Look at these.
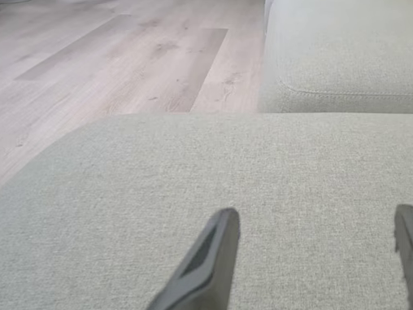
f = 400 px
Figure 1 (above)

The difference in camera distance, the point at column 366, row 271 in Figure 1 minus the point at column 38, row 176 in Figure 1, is -18cm.
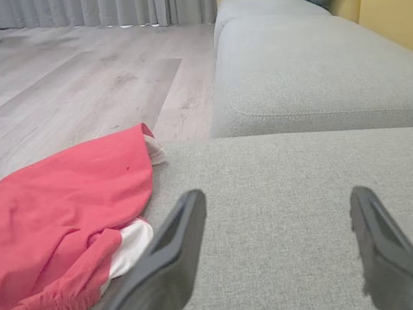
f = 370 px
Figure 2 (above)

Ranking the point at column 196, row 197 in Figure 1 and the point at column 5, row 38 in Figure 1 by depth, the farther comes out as the point at column 5, row 38 in Figure 1.
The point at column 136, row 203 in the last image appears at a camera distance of 35cm.
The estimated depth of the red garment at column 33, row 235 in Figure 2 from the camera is 30cm.
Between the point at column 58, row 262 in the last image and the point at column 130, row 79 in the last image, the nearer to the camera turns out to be the point at column 58, row 262 in the last image.
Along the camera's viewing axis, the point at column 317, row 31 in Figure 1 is 84cm out.
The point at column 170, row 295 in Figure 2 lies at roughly 8cm from the camera.
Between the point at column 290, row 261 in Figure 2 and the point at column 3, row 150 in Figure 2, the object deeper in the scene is the point at column 3, row 150 in Figure 2.
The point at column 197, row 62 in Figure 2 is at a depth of 241cm.
